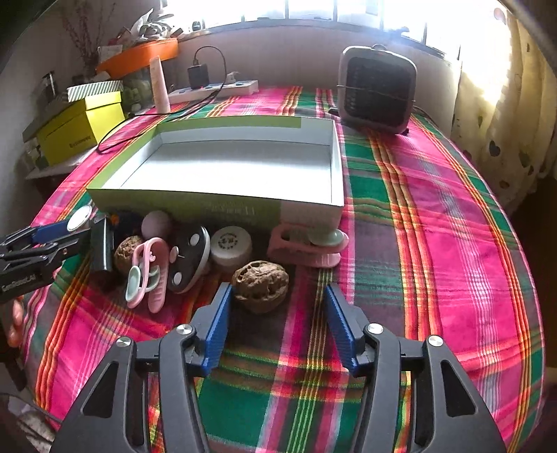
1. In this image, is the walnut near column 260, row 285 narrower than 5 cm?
Yep.
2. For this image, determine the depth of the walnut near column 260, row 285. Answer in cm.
That's 10.6 cm.
